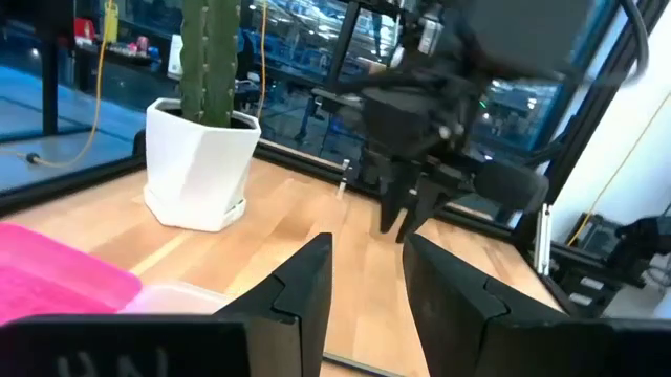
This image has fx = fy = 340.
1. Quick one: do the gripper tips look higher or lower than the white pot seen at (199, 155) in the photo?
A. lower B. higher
A
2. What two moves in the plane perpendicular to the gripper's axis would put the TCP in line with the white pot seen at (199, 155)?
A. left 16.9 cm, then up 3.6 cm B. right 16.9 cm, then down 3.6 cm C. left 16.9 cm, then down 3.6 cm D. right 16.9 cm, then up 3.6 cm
C
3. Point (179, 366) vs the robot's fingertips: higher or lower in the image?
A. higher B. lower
B
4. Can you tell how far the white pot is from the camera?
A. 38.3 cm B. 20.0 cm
A
